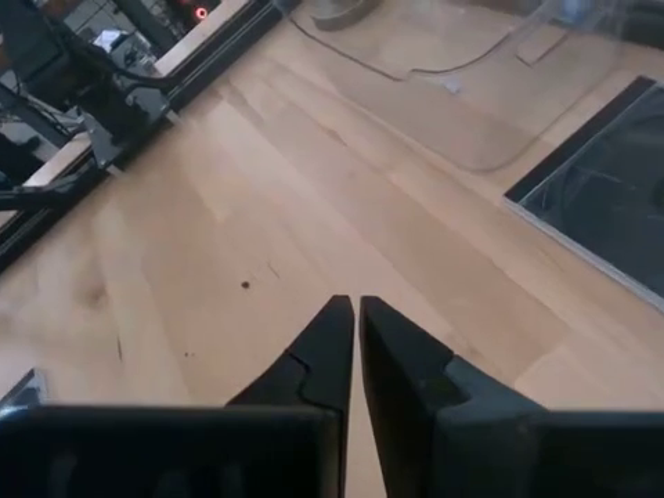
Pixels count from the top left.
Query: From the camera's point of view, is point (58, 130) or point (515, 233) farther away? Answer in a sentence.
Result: When point (515, 233) and point (58, 130) are compared by camera distance, the farther is point (58, 130).
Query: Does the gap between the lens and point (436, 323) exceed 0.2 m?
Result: yes
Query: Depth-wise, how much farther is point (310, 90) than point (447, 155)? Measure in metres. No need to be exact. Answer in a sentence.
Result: The extra depth of point (310, 90) over point (447, 155) is 0.13 m.
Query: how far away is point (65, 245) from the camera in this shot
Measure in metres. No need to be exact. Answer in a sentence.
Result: The estimated depth of point (65, 245) from the camera is 0.56 m.
